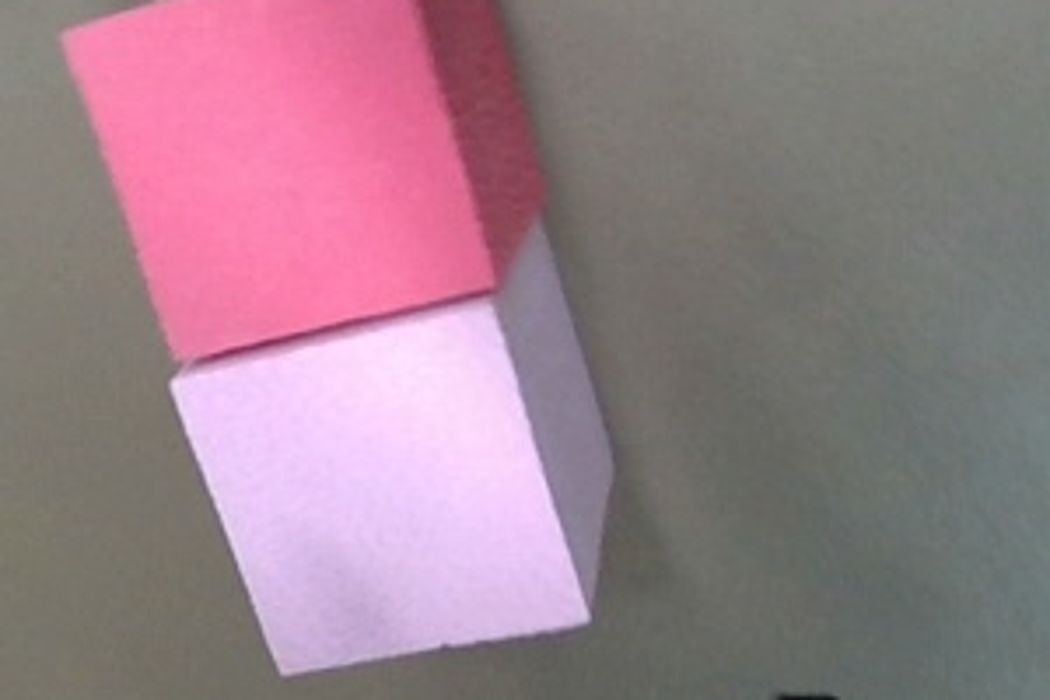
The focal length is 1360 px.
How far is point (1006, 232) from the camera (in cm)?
26.2
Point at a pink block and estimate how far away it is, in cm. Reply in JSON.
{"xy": [397, 481], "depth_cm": 23.1}
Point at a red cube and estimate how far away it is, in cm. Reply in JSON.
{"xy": [281, 138], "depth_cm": 21.9}
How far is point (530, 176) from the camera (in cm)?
26.3
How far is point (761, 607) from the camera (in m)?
0.295
